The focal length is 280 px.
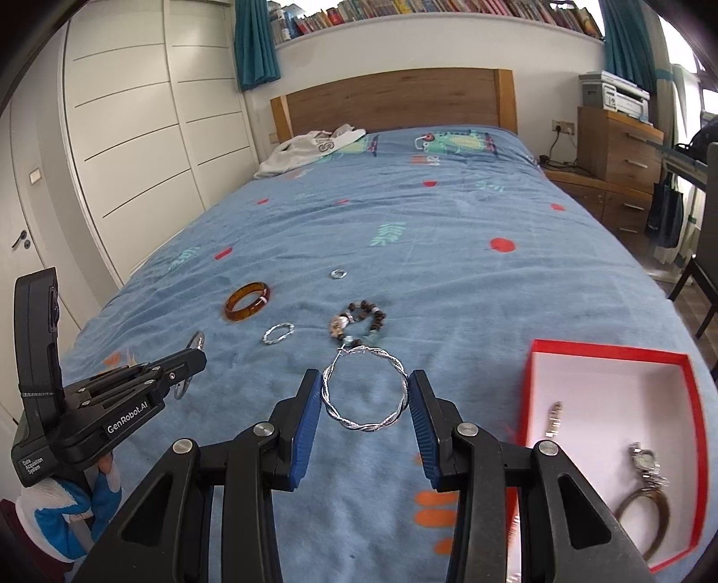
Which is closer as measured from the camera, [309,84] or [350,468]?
[350,468]

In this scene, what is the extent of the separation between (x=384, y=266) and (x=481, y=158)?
922 mm

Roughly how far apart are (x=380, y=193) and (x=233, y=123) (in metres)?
1.589

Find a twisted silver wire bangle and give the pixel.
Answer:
(365,428)

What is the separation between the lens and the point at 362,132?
49.85 inches

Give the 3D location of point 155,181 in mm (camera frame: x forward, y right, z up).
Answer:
(991, -1065, 626)

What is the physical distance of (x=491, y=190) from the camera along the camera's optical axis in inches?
24.71

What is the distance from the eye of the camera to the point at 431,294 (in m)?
0.332

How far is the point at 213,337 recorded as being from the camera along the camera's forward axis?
33.6cm

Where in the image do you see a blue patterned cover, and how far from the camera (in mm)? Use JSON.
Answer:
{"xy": [449, 215], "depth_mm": 520}

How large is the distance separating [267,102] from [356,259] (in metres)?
1.883

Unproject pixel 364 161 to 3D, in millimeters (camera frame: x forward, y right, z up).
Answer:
(1076, -6, 621)

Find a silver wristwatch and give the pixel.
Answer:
[646,462]

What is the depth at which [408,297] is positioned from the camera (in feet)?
1.098

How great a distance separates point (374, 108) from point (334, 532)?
1.831 metres

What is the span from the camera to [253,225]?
63.9 centimetres

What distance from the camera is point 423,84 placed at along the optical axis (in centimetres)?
120.7

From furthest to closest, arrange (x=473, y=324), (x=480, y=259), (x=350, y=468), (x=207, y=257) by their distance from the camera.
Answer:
(x=207, y=257) → (x=480, y=259) → (x=473, y=324) → (x=350, y=468)

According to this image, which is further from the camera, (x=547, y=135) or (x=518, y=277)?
(x=547, y=135)

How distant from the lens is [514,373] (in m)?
0.226
